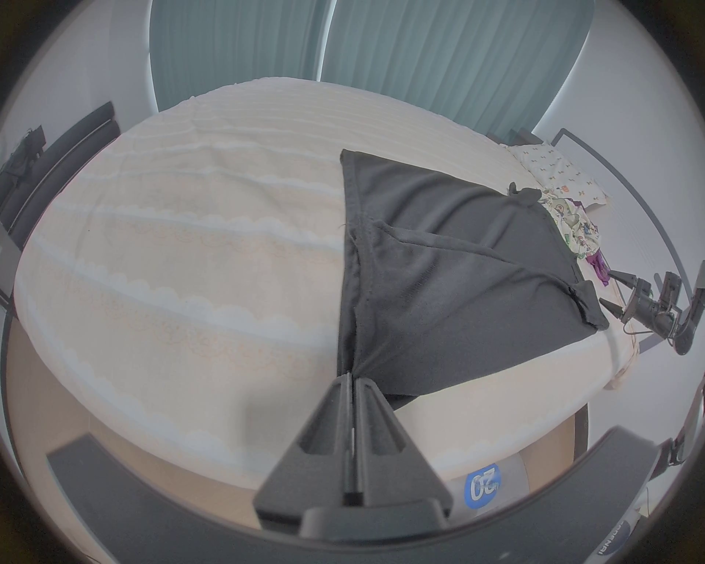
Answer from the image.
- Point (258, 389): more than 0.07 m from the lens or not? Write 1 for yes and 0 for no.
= 1
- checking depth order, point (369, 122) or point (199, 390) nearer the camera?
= point (199, 390)
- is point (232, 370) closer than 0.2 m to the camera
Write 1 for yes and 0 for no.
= 1
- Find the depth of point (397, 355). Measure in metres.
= 0.110
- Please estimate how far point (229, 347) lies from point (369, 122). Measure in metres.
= 0.516
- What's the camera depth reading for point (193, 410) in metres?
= 0.072
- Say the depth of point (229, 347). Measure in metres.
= 0.097
